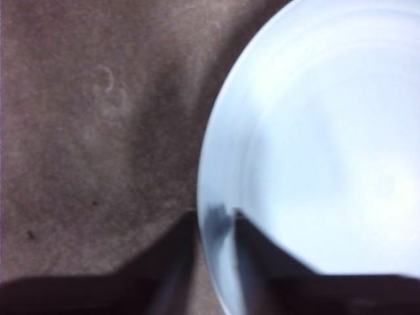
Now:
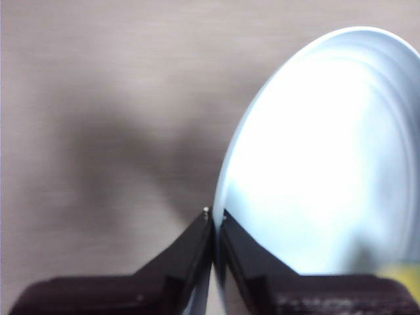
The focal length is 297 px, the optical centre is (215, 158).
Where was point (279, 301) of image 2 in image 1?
on the gripper
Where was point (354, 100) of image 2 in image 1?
out of view
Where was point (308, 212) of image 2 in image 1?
out of view
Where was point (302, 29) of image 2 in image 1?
out of view
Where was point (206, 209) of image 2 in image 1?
on the gripper
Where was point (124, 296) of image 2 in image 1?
on the gripper
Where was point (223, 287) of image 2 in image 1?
on the gripper
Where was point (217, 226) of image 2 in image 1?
on the gripper
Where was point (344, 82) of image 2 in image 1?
out of view
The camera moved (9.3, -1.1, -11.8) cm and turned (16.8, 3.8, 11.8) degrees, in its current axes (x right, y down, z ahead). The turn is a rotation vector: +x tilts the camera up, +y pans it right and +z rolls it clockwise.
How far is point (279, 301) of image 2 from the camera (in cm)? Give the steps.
Match in image 1: it moves with the camera, so can't triangulate
Depth by eye ≈ 5.2 cm
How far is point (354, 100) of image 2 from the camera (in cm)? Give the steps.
Match in image 1: out of view, so can't triangulate
Depth by eye ≈ 18.3 cm
